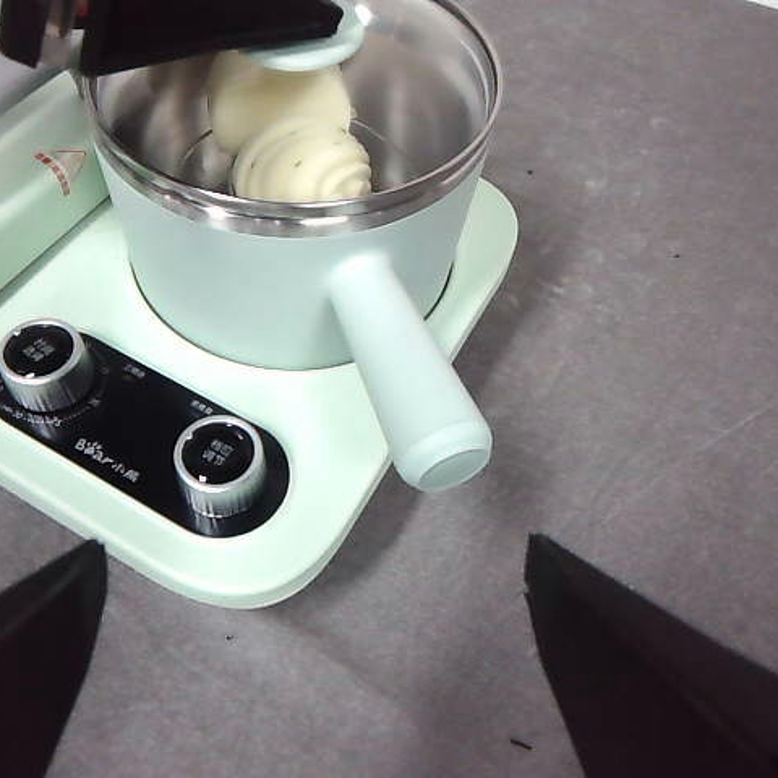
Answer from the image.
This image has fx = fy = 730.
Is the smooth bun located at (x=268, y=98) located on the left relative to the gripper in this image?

Yes.

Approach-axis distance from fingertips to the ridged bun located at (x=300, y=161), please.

199 millimeters ahead.

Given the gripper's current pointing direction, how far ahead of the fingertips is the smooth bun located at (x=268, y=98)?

231 millimeters forward.

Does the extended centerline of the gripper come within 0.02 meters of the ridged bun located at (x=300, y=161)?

No.

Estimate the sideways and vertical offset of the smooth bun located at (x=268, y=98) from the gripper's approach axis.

It's 21 millimeters left and 74 millimeters up in the gripper's frame.

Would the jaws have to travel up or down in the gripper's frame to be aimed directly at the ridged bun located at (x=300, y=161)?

To aim directly at the ridged bun located at (x=300, y=161), the end effector must shift, in its own frame, up.

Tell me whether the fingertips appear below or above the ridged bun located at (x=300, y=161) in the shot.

In the shot, the fingertips are below the ridged bun located at (x=300, y=161).

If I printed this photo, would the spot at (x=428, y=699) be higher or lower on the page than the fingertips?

In the photo, the spot at (x=428, y=699) appears lower than the fingertips.

